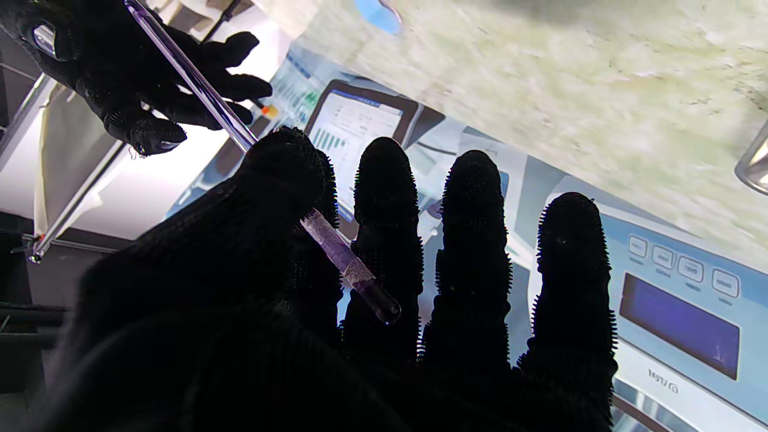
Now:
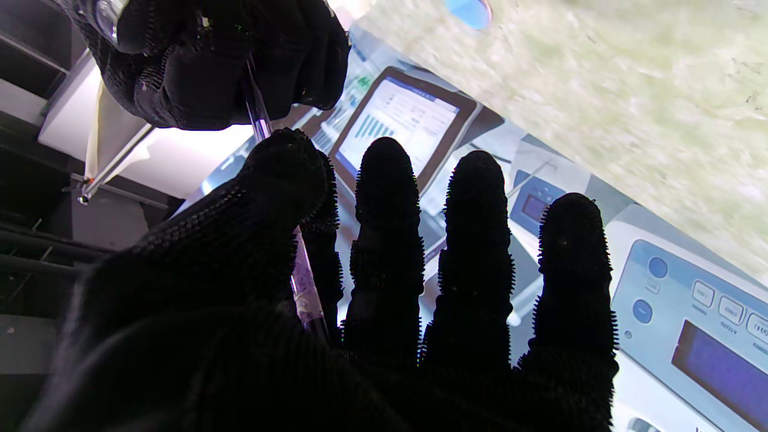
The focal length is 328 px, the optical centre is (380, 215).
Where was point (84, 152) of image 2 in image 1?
[31, 209]
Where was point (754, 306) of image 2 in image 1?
[681, 250]
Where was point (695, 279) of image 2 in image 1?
[629, 234]
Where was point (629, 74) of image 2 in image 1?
[520, 57]
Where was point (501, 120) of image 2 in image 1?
[442, 116]
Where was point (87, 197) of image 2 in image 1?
[40, 255]
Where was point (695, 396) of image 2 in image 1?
[643, 341]
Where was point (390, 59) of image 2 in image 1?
[333, 72]
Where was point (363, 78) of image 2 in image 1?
[309, 94]
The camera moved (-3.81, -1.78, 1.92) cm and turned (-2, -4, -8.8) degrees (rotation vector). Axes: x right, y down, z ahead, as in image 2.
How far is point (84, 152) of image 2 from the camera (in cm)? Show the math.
In image 1: (31, 209)
Lens distortion: small
Without the rotation = (31, 209) rotated by (2, 4, 8.8) degrees = (81, 150)
Shift in x = 81 - 84 = -3 px, too small to triangulate
Depth ≈ 286.7 cm
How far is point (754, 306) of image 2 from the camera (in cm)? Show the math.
In image 1: (681, 250)
Lens distortion: too large to triangulate
Depth ≈ 43.0 cm
